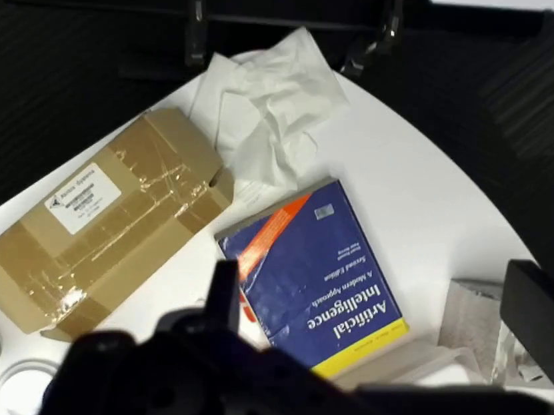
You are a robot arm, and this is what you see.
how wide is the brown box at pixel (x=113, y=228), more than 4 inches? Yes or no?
yes
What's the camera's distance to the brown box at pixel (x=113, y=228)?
22.5 inches
